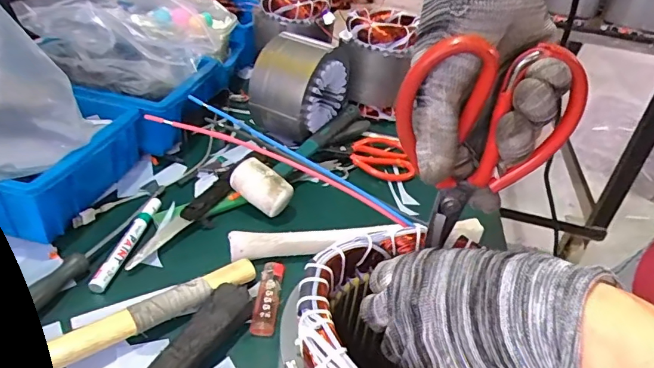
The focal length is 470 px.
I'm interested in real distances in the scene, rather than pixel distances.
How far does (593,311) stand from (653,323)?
22 mm

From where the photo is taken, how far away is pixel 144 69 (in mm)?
625

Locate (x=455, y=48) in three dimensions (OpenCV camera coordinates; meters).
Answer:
(0.060, -0.063, 0.219)

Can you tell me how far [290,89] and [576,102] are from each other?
1.573ft

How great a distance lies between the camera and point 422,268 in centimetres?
25.2

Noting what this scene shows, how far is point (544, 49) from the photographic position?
0.721 feet

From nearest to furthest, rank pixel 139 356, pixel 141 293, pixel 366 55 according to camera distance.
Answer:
pixel 139 356
pixel 141 293
pixel 366 55

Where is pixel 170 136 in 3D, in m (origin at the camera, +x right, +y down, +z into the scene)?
(-0.225, -0.069, 0.676)

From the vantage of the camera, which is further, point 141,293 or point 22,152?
point 22,152

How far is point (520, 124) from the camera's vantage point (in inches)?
9.13

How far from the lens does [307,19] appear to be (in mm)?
813

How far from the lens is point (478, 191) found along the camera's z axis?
27.7 centimetres

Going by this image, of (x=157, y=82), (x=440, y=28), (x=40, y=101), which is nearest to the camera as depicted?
(x=440, y=28)

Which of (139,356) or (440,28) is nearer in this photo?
(440,28)

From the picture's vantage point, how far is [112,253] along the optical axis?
487 mm

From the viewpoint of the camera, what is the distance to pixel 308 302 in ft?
0.848

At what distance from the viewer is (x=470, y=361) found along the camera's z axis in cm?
23.0

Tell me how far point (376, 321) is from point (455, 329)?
5.3 cm

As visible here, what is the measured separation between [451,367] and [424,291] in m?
0.039

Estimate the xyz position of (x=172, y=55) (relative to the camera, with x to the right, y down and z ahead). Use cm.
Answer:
(-22.6, -18.8, 68.6)

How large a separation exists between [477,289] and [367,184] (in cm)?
43.5

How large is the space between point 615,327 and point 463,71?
0.432 feet
